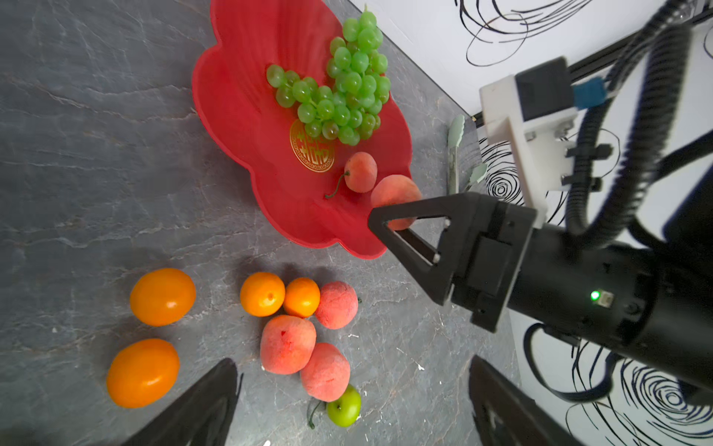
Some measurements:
How far into the scene is the pink-orange peach at (394, 188), counting from the camera, in centimetres?
about 19.6 cm
When you look at this picture and think about how far things are from the camera, which would you say is nearer, the gold emblem at (312, 151) or pixel (405, 351)?
the gold emblem at (312, 151)
What depth does the camera see pixel (260, 389) at, in centimetres?
about 19.8 cm
